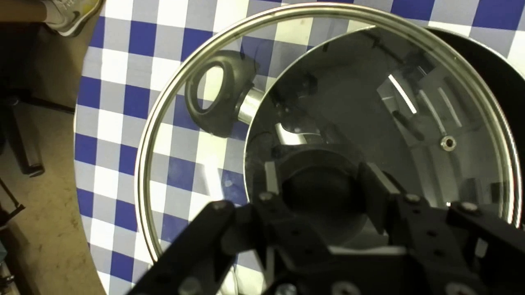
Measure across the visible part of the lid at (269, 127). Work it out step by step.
True size ≈ 23.1 cm
Endpoints: (141, 141), (496, 103)
Size in pixels = √((496 - 141)² + (141 - 103)²) = 357 px
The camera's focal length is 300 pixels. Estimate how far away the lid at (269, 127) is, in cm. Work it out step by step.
Distance from the camera = focal length · true size / size in pixels = 300 · 23.1 / 357 = 19.4 cm
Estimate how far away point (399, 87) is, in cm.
20.1
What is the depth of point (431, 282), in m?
0.08
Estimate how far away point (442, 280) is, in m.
0.08
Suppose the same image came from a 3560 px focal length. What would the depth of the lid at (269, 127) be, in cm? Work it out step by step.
Distance from the camera = focal length · true size / size in pixels = 3560 · 23.1 / 357 = 230.4 cm
